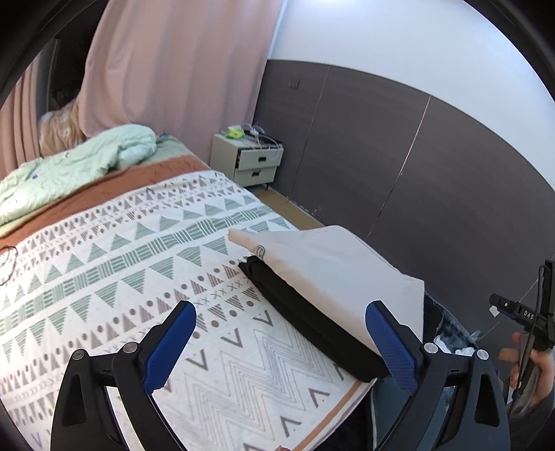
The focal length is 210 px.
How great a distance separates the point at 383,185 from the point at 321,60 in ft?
3.290

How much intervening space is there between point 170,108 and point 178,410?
1.566 meters

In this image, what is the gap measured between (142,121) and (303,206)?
4.395 feet

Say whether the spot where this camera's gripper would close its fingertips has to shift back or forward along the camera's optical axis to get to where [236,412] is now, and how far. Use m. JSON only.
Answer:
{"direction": "forward", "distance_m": 0.129}

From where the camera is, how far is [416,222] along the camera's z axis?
106.7 cm

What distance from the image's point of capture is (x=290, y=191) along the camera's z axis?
5.538ft

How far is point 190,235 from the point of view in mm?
558

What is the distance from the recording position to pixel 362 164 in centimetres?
120.6

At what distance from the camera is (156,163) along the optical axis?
0.859 m

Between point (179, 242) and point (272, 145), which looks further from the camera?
point (272, 145)

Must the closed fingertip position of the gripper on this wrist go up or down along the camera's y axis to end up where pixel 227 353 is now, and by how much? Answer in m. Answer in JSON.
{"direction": "down", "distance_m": 0.170}

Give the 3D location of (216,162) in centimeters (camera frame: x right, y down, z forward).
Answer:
(-48.1, -60.3, 150.8)

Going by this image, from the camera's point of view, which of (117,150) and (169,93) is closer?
(117,150)

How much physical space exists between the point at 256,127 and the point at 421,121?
1.300 m

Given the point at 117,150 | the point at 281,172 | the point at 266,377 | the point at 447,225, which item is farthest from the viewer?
the point at 281,172

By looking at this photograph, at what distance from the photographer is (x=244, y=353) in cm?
34.9

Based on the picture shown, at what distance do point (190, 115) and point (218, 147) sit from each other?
13.37 inches

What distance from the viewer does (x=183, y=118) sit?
1.216 metres

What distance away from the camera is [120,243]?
468 millimetres

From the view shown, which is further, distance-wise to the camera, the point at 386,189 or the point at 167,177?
the point at 386,189

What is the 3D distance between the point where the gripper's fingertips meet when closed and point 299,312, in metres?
0.278

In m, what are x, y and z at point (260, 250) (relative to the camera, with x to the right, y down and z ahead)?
(-0.035, 0.019, 0.389)

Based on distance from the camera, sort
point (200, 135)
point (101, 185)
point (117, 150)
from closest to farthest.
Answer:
1. point (101, 185)
2. point (117, 150)
3. point (200, 135)

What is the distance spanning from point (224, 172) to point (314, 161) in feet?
2.169

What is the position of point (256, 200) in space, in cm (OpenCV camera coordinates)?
(-8.4, -15.1, 78.5)

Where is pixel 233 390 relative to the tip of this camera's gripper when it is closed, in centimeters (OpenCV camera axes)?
(-7.7, 21.9, 16.0)

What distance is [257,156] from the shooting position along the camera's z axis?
4.657ft
